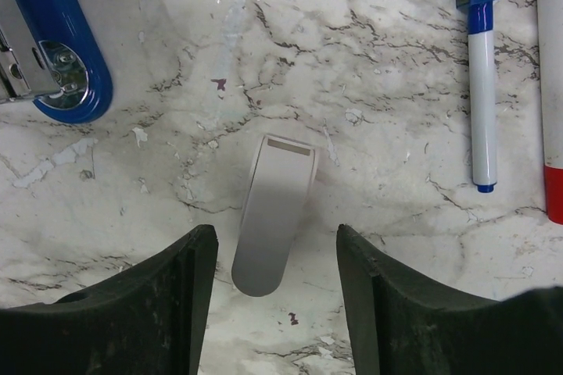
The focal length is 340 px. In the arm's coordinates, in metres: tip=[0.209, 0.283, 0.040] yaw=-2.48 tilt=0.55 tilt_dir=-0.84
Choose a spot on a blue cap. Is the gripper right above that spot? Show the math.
Blue cap: at (484, 187)
Spot straight below the gripper: (275, 232)
Gap right in the picture ≈ 0.097 m
Gap up in the picture ≈ 0.014 m
Picture right, in the arm's axes = (cos(yaw), sin(yaw)) = (cos(-2.48), sin(-2.48)) = (-0.789, -0.614)
Picture up, in the arm's axes = (-sin(yaw), cos(yaw)) = (0.614, -0.789)
Move = gap right × picture right + gap up × picture up = 0.097 × (-0.789, -0.614) + 0.014 × (0.614, -0.789) = (-0.068, -0.071) m
New position = tip + move = (0.209, 0.283) + (-0.068, -0.071) = (0.141, 0.212) m
Distance to move = √((-0.068)² + (-0.071)²) = 0.098 m
Lined up (within 0.02 m)? 0.098 ≥ 0.02, so no
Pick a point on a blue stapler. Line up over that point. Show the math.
Blue stapler: at (28, 38)
Spot straight below the gripper: (275, 232)
Gap right in the picture ≈ -0.089 m
Gap up in the picture ≈ 0.081 m
Picture right, in the arm's axes = (cos(yaw), sin(yaw)) = (cos(-2.48), sin(-2.48)) = (-0.789, -0.614)
Picture up, in the arm's axes = (-sin(yaw), cos(yaw)) = (0.614, -0.789)
Move = gap right × picture right + gap up × picture up = -0.089 × (-0.789, -0.614) + 0.081 × (0.614, -0.789) = (0.120, -0.009) m
New position = tip + move = (0.209, 0.283) + (0.120, -0.009) = (0.329, 0.274) m
Distance to move = √(0.120² + (-0.009)²) = 0.120 m
Lined up before moving (within 0.02 m)? 0.120 ≥ 0.02, so no
